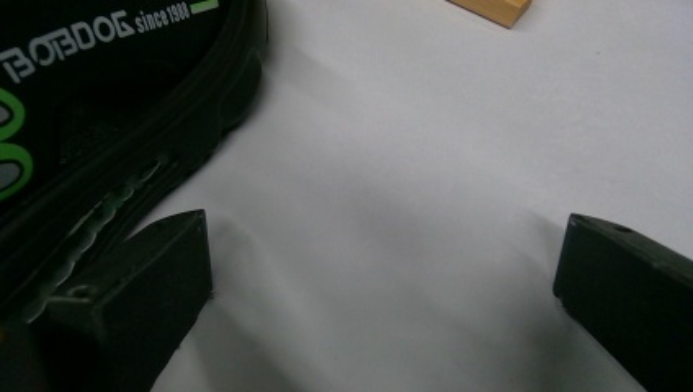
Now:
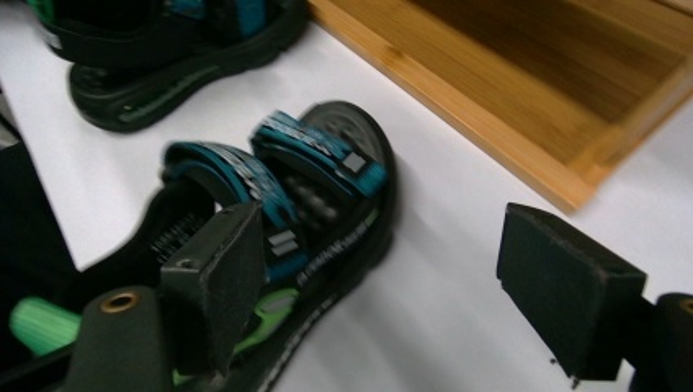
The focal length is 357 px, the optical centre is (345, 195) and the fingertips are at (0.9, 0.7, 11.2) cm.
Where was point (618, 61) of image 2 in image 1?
out of view
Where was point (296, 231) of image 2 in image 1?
out of view
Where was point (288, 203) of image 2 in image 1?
out of view
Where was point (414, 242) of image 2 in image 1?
[300, 85]
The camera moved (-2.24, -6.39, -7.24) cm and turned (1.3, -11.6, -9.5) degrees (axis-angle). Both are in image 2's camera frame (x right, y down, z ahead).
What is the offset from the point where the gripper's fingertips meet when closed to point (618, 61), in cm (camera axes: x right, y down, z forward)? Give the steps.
Match in image 1: out of view, so can't triangulate
Depth ≈ 25.2 cm
Right of the camera ≈ 19.5 cm
Down from the camera ≈ -9.6 cm
From the fingertips = (right, down, depth) − fingertips = (19.5, -9.6, 25.2) − (0.9, 0.7, 11.2) = (18.6, -10.3, 14.0) cm
If I closed now, would that point be between the fingertips? no
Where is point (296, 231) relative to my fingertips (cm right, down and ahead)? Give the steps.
Match in image 1: out of view, so can't triangulate
Depth ≈ 14.1 cm
Right of the camera = (x − centre x) × depth / focal length = (296 − 345) × 14.1 / 357 = -1.9 cm
Down from the camera = (y − centre y) × depth / focal length = (231 − 195) × 14.1 / 357 = 1.4 cm
From the fingertips = (right, down, depth) − fingertips = (-1.9, 1.4, 14.1) − (0.9, 0.7, 11.2) = (-2.8, 0.7, 2.9) cm
If I closed now, would that point be between the fingertips? no
